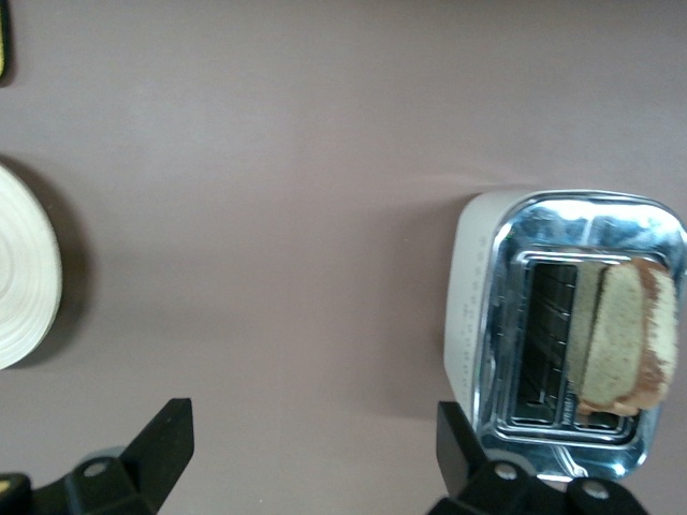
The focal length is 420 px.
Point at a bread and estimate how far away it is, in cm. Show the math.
Pixel: (620, 356)
Edges: (621, 264), (621, 414)
Size in pixels = 414 - 264 = 150 px
True size ~ 10.7 cm
Depth = focal length * true size / size in pixels = 420 * 10.7 / 150 = 30.0 cm
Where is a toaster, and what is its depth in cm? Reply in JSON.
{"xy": [523, 241], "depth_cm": 32.3}
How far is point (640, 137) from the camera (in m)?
0.47
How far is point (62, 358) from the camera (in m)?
0.57
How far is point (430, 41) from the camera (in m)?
0.47
